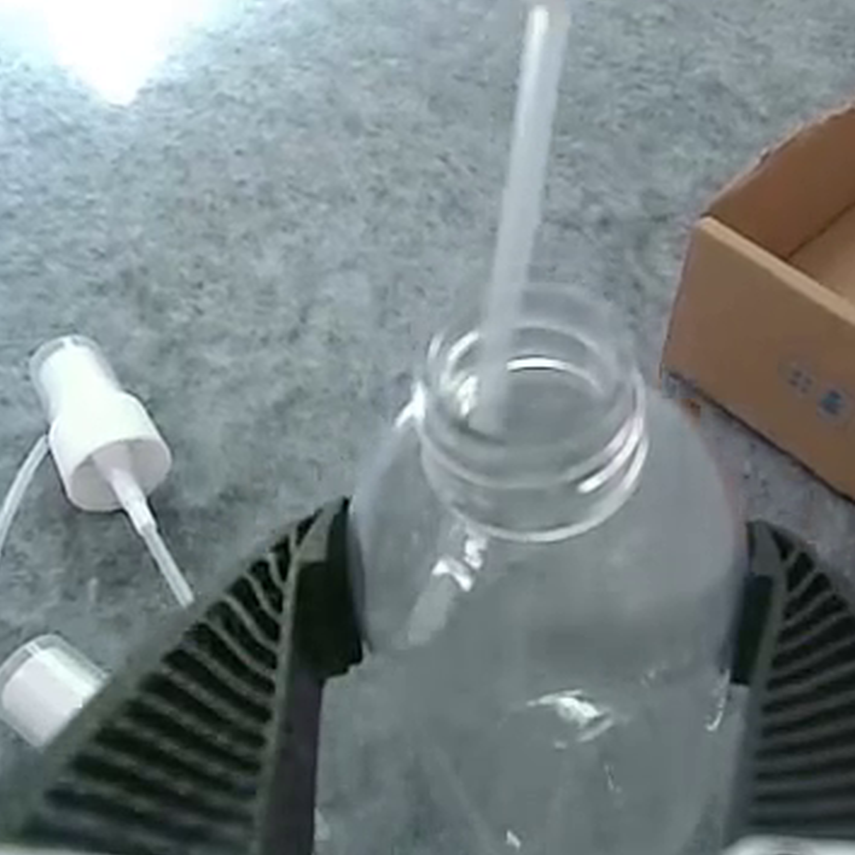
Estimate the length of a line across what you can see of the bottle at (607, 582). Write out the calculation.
Physical size ≈ 4.1 cm
Endpoints: (396, 683), (741, 519)
Size in pixels = sqrt((741 - 396)^2 + (683 - 519)^2) = 382 px
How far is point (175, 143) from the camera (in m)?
0.32
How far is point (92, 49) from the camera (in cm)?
34.2
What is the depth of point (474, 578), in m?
0.11
